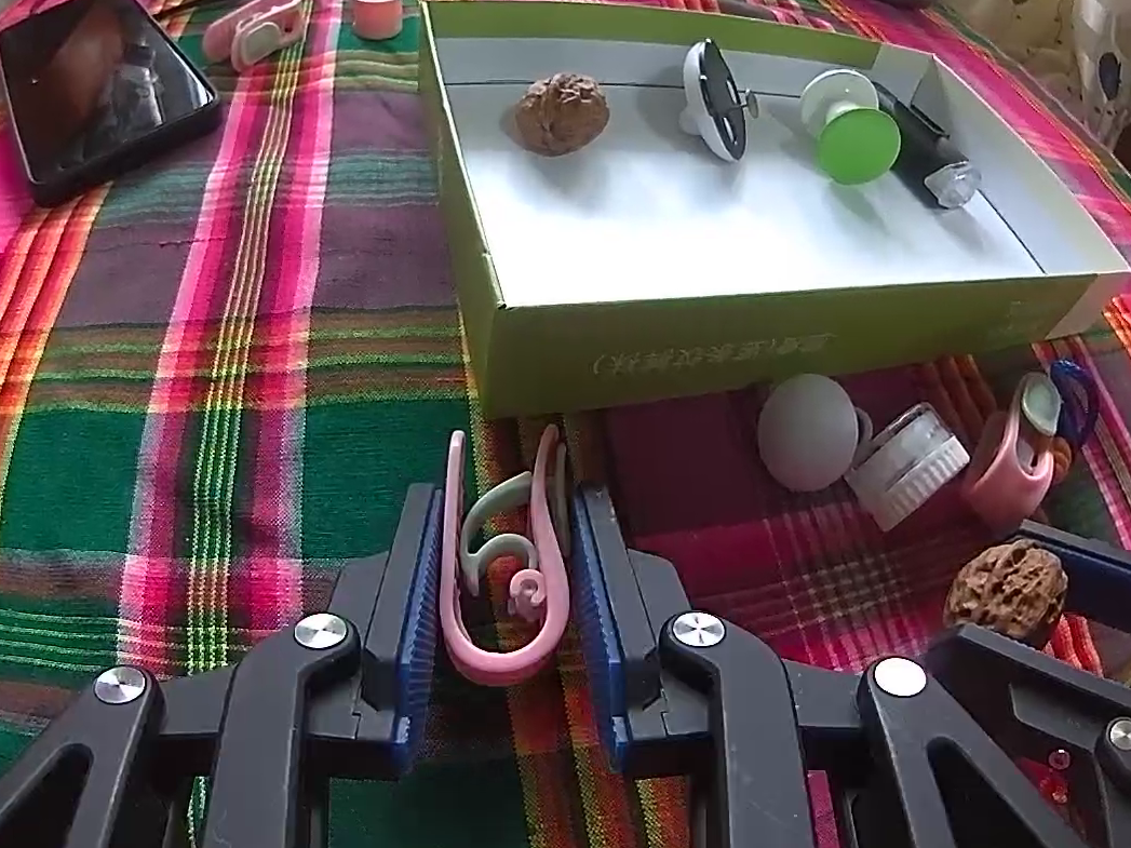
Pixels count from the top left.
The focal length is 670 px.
- After turning the printed photo 360 degrees, which side of the pink clip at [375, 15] is the walnut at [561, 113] on, left or right?
Options: right | left
- right
- Along the camera's left-right direction, which way would the pink clip have to move to get closer to the walnut: left or right?
Options: right | left
- right
